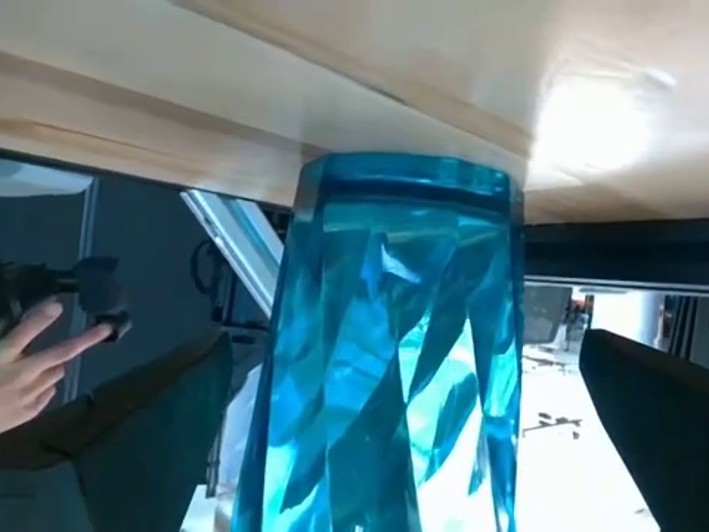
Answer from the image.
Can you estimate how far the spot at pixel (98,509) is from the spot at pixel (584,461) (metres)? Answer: 3.454 m
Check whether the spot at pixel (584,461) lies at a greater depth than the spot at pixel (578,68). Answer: yes
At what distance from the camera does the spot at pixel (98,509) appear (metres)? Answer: 0.064 m
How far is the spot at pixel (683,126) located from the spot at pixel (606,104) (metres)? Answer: 0.015 m
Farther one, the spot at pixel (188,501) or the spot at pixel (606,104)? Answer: the spot at pixel (188,501)
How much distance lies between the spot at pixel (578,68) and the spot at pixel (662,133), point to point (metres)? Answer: 0.028 m
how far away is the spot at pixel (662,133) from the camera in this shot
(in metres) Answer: 0.074 m
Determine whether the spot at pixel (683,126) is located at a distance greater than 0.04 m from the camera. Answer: yes
